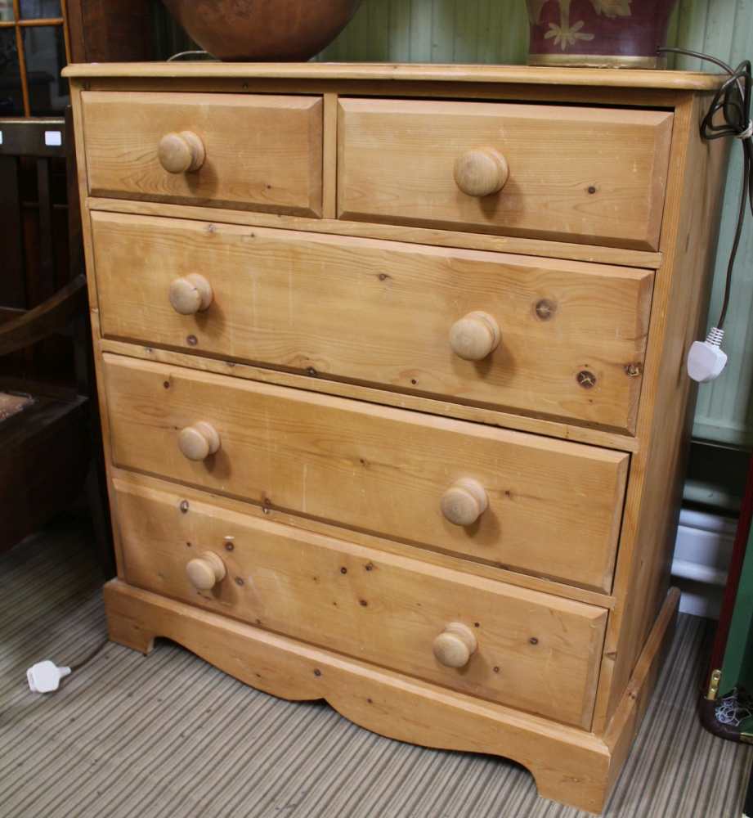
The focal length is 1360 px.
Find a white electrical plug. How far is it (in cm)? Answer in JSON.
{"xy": [707, 357], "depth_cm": 164.7}
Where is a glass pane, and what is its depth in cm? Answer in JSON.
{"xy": [46, 69], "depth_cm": 217.0}
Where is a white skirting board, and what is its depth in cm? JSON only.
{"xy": [702, 560], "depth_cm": 210.6}
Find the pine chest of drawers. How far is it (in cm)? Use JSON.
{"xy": [404, 384], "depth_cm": 166.8}
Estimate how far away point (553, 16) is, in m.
1.633
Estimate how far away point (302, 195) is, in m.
1.651
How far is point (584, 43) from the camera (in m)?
1.619
